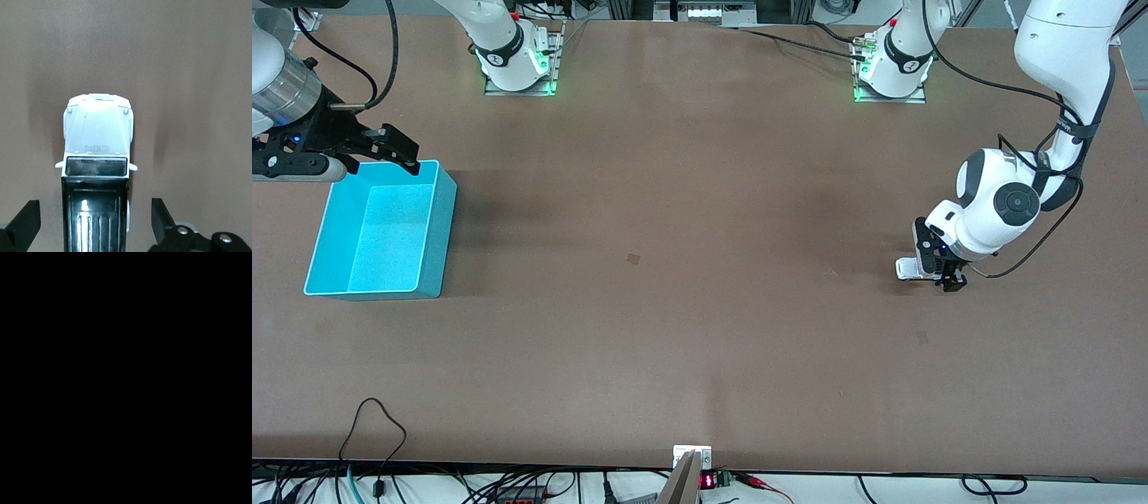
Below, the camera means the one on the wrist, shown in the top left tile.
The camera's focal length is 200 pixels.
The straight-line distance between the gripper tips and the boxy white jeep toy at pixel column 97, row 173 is 4.7 centimeters.
